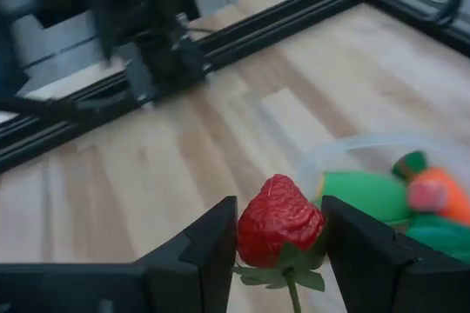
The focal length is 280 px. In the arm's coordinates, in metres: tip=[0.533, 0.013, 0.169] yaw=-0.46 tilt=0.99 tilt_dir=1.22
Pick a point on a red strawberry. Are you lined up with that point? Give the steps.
Red strawberry: at (278, 221)
Going straight down, the gripper lands at: (281, 206)
Error right in the image ≈ 0.000 m
Error up in the image ≈ -0.013 m
Image right, in the arm's axes = (cos(yaw), sin(yaw)) = (cos(-0.46), sin(-0.46)) = (0.896, -0.444)
Image up, in the arm's axes = (-sin(yaw), cos(yaw)) = (0.444, 0.896)
Move = error right × image right + error up × image up = 0.000 × (0.896, -0.444) + (-0.013) × (0.444, 0.896) = (-0.006, -0.012) m
Target = tip + move = (0.533, 0.013) + (-0.006, -0.012) = (0.527, 0.001) m
Distance to move = √((-0.006)² + (-0.012)²) = 0.013 m
Lined up (within 0.02 m)? 0.013 < 0.02, so yes
